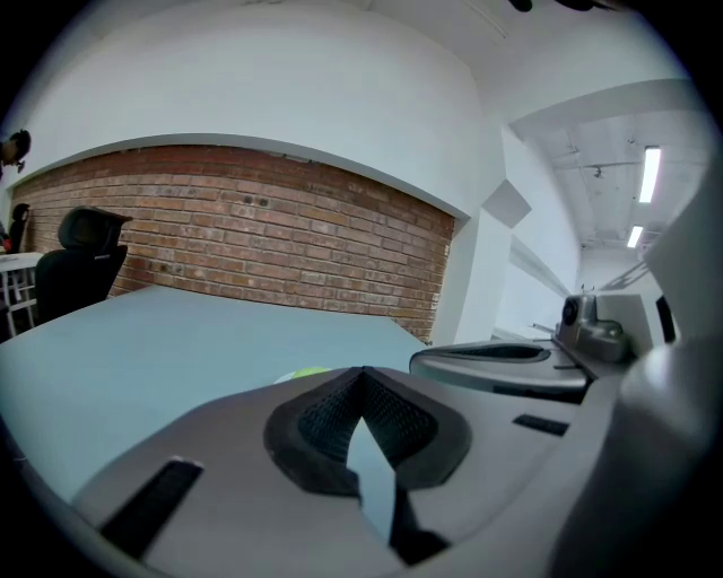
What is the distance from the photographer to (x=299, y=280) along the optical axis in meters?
0.727

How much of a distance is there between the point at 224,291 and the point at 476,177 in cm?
145.9

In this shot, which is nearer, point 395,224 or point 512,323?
point 395,224

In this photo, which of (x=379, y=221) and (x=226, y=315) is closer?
(x=226, y=315)

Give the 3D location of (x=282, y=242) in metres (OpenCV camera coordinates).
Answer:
(-0.332, -0.188, 0.678)

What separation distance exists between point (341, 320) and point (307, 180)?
635mm

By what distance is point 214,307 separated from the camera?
0.502 metres

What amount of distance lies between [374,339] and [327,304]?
0.305 meters

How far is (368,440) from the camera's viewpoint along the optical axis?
0.193 m

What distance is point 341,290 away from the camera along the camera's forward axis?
0.794 metres

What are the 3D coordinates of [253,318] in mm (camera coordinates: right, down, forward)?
(-362, 112, 515)

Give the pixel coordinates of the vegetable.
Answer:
(301, 371)

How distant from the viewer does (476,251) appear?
79.9cm

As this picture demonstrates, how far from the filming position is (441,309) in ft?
3.195

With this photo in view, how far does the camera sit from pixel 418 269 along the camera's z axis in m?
0.916

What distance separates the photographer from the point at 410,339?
638mm

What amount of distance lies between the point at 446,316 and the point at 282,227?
0.974 m

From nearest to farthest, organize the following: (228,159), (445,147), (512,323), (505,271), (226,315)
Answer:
(226,315)
(228,159)
(445,147)
(505,271)
(512,323)
